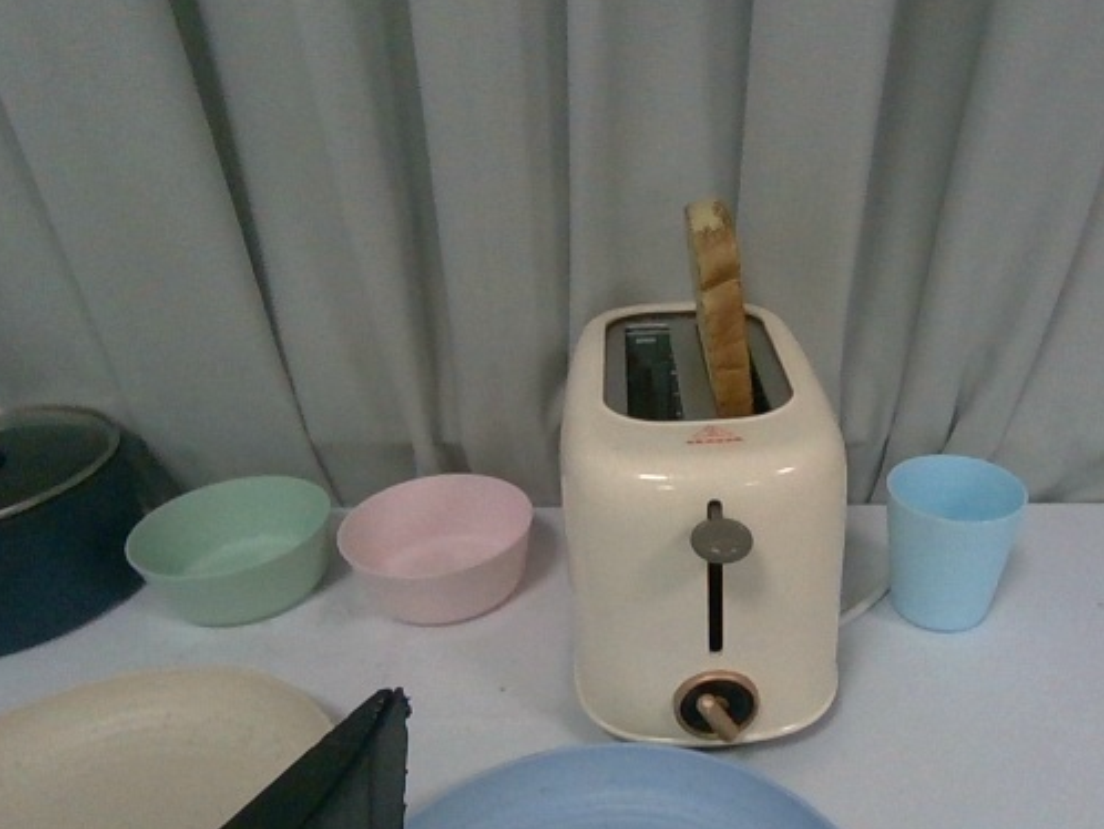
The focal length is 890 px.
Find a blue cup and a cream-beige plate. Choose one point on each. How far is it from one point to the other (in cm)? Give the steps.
Blue cup: pixel (954, 550), depth ≈ 48.0 cm
Cream-beige plate: pixel (87, 790), depth ≈ 41.8 cm
Offset across the image ≈ 44.8 cm
Depth offset = 48.0 − 41.8 = 6.2 cm
Total distance = √(offset across the image² + depth offset²) = √(44.8² + 6.2²) = 45.2 cm
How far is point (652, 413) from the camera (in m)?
0.42
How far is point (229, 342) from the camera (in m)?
0.57
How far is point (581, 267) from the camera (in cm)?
52.4
